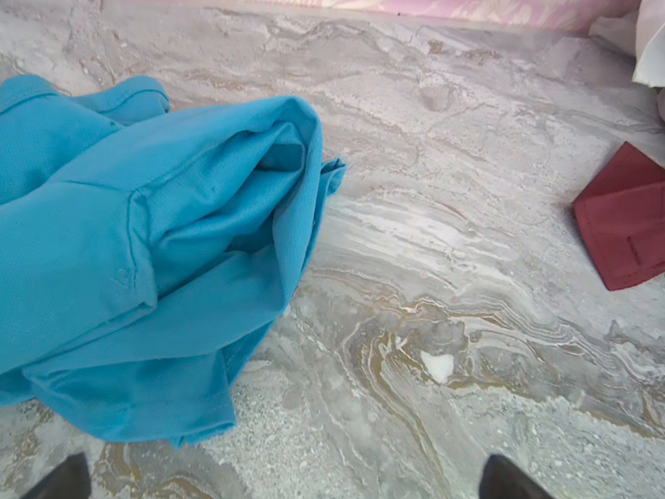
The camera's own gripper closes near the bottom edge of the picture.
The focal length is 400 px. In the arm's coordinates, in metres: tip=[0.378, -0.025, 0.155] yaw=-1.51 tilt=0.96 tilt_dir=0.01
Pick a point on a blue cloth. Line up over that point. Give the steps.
Blue cloth: pixel (88, 243)
Going straight down, the gripper lands at: (260, 481)
Offset right in the image ≈ -0.085 m
Offset up in the image ≈ 0.091 m
Image right, in the arm's axes = (cos(yaw), sin(yaw)) = (cos(-1.51), sin(-1.51)) = (0.061, -0.998)
Image up, in the arm's axes = (-sin(yaw), cos(yaw)) = (0.998, 0.061)
Move = offset right · image right + offset up · image up = -0.085 · (0.061, -0.998) + 0.091 · (0.998, 0.061) = (0.086, 0.090) m
Target = tip + move = (0.378, -0.025) + (0.086, 0.090) = (0.464, 0.065) m
Length of the move = √(0.086² + 0.090²) = 0.124 m
Already lined up (within 0.02 m)? 0.124 ≥ 0.02, so no
